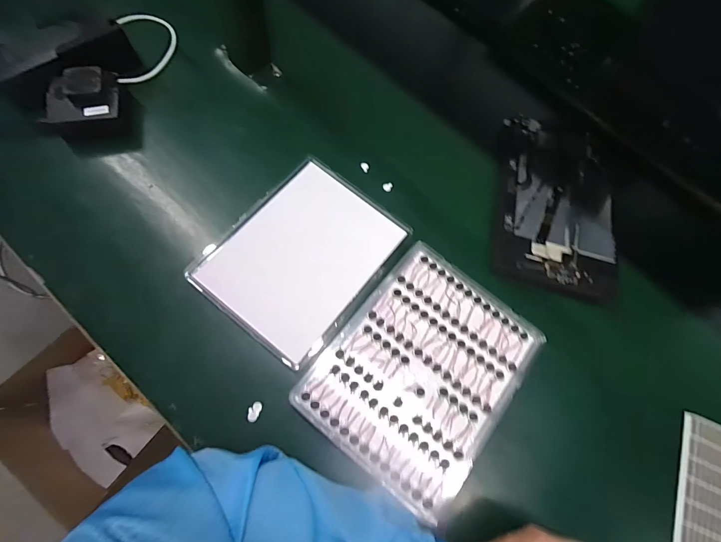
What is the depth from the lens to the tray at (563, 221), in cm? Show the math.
Opposite edges: (557, 128), (558, 292)
Physical size across the view: about 21.8 cm
Size in the image = sqrt((558 - 557)^2 + (292 - 128)^2) = 164 px
Focal length: about 360 px
Distance from the camera = focal length * physical size / size in the image = 360 * 21.8 / 164 = 47.9 cm
